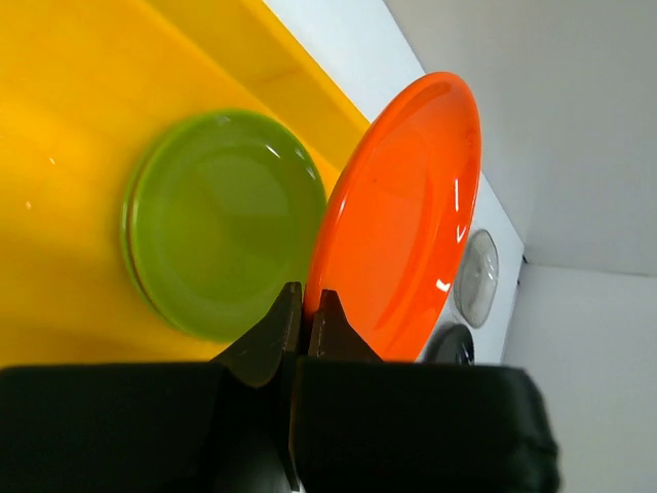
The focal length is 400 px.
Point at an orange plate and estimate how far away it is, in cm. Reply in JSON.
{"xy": [393, 233], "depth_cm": 19.9}
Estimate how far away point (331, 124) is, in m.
0.302
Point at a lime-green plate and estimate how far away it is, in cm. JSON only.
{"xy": [227, 211], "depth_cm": 27.4}
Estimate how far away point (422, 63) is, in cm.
46.8
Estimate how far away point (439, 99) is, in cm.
17.1
